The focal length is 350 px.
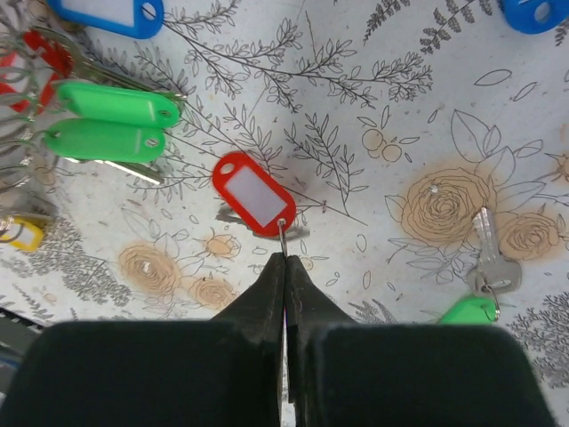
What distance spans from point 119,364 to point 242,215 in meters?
0.124

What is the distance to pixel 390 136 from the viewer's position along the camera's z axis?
0.147 m

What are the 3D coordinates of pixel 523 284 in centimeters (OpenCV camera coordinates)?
(11.9, 3.4, 17.4)

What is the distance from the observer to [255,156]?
0.162m

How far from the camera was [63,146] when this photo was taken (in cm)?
14.6

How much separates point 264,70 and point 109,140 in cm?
7.4

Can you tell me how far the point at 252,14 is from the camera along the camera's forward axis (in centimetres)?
13.2

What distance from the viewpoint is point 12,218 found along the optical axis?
0.188 metres

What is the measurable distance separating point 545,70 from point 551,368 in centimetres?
17.1

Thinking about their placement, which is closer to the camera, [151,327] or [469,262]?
[151,327]

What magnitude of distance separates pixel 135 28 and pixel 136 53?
10 millimetres

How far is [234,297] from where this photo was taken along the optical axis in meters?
0.213

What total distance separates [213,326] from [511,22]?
14.0 cm

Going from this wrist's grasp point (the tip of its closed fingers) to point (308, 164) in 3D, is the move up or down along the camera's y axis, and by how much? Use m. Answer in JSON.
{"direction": "up", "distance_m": 0.043}

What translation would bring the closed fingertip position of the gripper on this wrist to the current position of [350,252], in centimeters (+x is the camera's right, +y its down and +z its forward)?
(3.3, -0.1, 3.2)

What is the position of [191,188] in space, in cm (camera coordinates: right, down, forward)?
(-4.9, -1.5, 17.7)

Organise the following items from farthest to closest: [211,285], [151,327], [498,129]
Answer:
[211,285]
[498,129]
[151,327]

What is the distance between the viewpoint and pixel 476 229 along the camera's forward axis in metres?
0.162

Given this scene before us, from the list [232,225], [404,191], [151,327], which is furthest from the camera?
[232,225]

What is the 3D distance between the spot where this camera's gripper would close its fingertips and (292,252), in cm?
3.8

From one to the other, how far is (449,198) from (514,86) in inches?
2.00

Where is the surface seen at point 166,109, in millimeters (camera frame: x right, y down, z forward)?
(-52, -47, 150)

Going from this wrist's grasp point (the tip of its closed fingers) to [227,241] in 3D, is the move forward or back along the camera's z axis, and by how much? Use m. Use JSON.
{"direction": "forward", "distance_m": 0.042}

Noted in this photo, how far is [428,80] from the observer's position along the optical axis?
0.439 feet

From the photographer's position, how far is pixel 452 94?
135 millimetres

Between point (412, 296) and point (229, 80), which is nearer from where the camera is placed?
point (229, 80)

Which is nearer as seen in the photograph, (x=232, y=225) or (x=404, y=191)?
(x=404, y=191)
